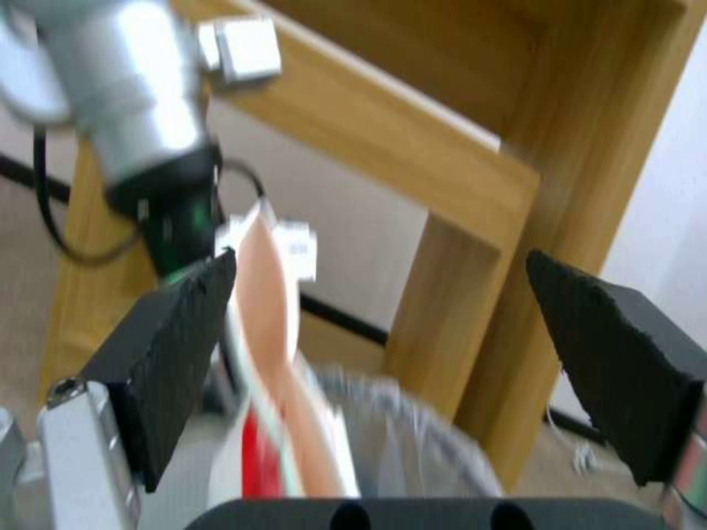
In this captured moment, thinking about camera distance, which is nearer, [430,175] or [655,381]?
[655,381]

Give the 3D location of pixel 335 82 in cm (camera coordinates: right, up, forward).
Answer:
(-2.3, 16.4, 42.3)

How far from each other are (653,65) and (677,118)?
89.9 cm

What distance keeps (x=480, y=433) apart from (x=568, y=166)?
33.6 cm

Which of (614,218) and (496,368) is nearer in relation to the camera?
(614,218)

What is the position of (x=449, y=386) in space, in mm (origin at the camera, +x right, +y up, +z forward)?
(146, -140, 548)

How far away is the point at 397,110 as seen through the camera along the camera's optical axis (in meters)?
0.435

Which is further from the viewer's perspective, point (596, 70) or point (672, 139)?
point (672, 139)

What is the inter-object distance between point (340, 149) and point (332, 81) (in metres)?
0.060

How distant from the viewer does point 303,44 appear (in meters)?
0.410

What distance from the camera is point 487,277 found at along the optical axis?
0.517m

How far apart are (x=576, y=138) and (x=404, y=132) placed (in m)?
0.278

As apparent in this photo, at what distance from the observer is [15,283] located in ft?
2.522

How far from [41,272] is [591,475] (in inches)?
57.70

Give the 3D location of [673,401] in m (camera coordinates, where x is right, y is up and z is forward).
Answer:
(0.064, -0.020, 0.071)

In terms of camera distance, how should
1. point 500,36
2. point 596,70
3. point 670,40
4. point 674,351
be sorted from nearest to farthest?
point 674,351 → point 670,40 → point 596,70 → point 500,36

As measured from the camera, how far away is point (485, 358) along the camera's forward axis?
58.3cm

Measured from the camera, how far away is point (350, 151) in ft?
1.453

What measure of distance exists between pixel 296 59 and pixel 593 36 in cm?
45.4

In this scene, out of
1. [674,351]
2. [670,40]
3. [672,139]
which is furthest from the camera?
[672,139]

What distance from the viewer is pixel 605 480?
995mm

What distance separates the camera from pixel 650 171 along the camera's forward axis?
110.1cm

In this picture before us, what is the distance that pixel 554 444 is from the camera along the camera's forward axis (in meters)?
1.054
